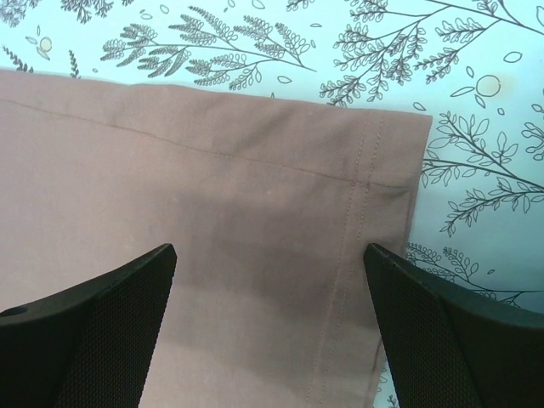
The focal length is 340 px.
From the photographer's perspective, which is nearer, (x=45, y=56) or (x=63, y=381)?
(x=63, y=381)

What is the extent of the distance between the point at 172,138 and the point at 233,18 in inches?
2.53

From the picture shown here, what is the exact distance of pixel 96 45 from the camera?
0.564 feet

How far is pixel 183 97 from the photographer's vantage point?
16.5 centimetres

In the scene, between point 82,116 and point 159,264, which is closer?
point 159,264

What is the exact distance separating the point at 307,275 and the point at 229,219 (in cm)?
4.7

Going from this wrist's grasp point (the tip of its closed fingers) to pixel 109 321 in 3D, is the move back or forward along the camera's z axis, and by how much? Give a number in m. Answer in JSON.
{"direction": "back", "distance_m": 0.060}

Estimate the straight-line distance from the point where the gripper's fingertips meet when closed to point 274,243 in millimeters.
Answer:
14

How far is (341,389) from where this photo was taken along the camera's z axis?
0.163 metres

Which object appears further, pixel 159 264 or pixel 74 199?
pixel 74 199

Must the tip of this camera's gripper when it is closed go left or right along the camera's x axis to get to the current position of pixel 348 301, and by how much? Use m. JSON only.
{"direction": "right", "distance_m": 0.038}

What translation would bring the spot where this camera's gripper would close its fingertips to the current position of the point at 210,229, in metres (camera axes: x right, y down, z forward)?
(-0.030, -0.008, 0.019)

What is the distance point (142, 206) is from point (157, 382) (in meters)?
0.098

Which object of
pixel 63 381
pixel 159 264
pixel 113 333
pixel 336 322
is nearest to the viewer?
pixel 63 381

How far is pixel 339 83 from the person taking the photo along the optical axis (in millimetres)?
149

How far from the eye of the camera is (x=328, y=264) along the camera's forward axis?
0.158 metres

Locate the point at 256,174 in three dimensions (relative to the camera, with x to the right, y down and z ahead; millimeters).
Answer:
(-8, -16, 161)

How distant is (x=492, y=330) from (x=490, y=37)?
0.128 m

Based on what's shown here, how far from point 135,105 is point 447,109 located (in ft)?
0.487

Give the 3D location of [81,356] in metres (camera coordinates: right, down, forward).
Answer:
(-0.044, 0.034, 0.077)

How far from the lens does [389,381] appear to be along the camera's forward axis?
15.8cm

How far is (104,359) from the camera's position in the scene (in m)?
0.086

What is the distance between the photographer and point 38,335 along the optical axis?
0.063 meters

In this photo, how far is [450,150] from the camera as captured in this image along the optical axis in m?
0.143

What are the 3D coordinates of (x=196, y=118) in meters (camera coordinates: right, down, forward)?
(-0.037, -0.044, 0.165)

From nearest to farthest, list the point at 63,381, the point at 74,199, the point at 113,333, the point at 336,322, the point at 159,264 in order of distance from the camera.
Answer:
the point at 63,381, the point at 113,333, the point at 159,264, the point at 336,322, the point at 74,199

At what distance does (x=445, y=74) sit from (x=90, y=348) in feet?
0.525
